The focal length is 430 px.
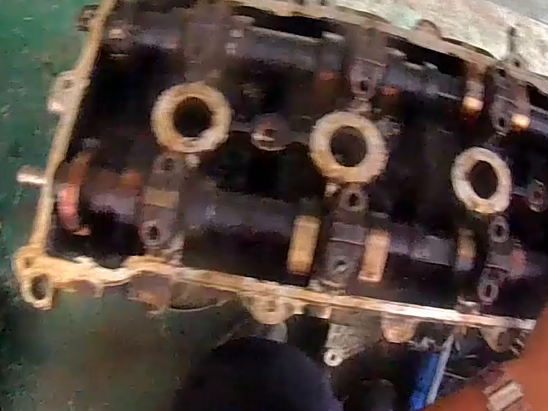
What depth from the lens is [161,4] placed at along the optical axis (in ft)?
0.764

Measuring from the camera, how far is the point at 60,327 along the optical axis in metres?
0.638

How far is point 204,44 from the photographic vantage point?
0.704ft

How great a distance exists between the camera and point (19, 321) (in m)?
0.632
